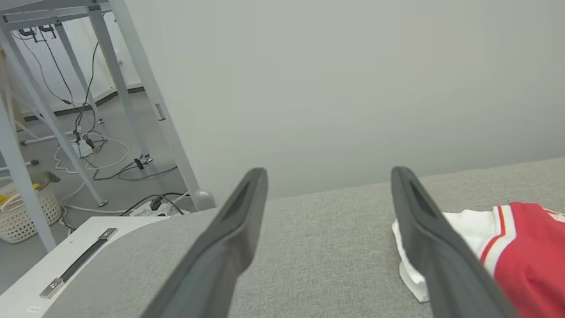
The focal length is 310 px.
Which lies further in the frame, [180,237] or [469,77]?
[469,77]

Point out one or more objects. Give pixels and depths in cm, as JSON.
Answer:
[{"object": "basket", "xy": [17, 219], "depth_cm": 116.0}, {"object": "white cabinet", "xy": [43, 283], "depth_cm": 68.9}]

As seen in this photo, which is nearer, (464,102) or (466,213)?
(466,213)

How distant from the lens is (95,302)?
347mm

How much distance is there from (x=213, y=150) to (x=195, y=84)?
0.142 m

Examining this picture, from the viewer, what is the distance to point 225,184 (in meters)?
0.720

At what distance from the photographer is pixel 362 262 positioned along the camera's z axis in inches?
11.52

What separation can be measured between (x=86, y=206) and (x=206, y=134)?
958mm

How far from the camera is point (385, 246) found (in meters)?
0.303

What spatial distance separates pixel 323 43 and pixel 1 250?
1370mm

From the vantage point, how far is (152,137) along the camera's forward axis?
1.906 m

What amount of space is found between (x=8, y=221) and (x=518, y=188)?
4.898 ft

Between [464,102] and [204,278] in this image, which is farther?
[464,102]

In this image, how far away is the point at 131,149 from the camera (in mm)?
1805

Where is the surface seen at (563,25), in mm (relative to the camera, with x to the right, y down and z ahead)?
(475, -228, 463)

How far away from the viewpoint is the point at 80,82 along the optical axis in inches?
90.18

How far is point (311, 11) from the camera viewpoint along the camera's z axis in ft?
1.685

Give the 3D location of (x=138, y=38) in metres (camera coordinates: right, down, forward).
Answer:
(-0.257, -0.216, 0.580)
